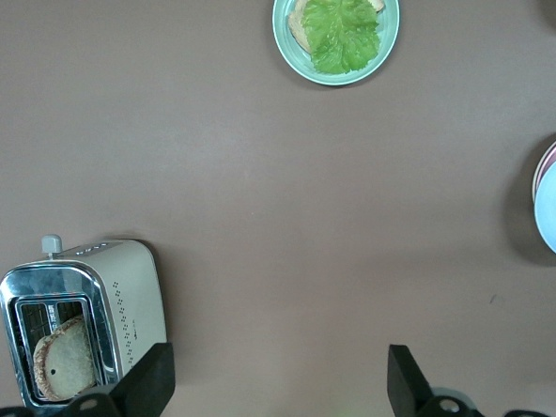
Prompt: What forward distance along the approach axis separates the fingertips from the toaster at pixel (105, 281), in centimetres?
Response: About 33.7 centimetres, forward only.

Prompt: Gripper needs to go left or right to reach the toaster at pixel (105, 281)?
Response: I'm going with left.

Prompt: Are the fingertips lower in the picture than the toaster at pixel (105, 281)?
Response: Yes.

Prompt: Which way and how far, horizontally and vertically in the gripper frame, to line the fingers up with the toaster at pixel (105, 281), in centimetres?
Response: Go 26.6 centimetres to the left and 4.0 centimetres down.

